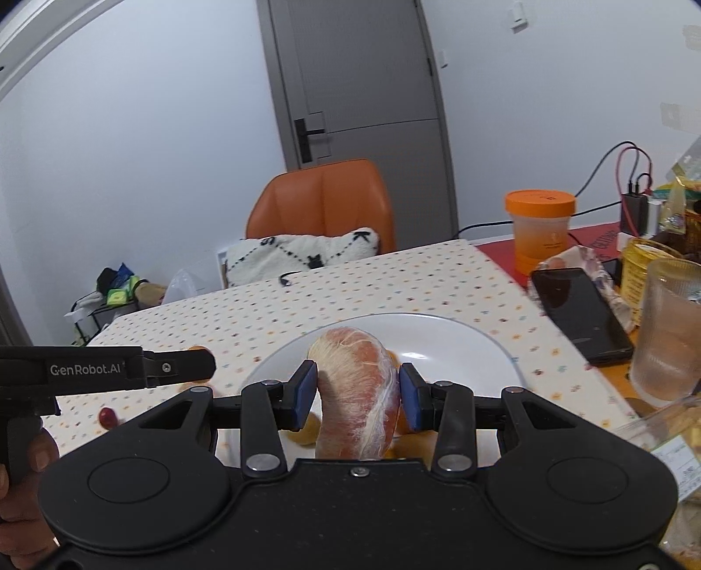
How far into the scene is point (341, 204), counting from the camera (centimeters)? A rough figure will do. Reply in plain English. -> Seen from the camera, point (341, 204) lies at a depth of 95 cm.
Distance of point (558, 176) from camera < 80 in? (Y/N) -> Y
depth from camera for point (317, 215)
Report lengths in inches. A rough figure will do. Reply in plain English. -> From where the picture was taken, point (317, 215) is about 39 in away.
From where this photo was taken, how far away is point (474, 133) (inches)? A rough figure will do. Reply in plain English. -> From where the picture was taken, point (474, 133) is about 52 in away.
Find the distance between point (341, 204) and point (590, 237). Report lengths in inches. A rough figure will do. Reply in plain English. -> In the real scene, point (341, 204) and point (590, 237) are separated by 27 in, point to point.
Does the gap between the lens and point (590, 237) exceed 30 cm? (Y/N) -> Y
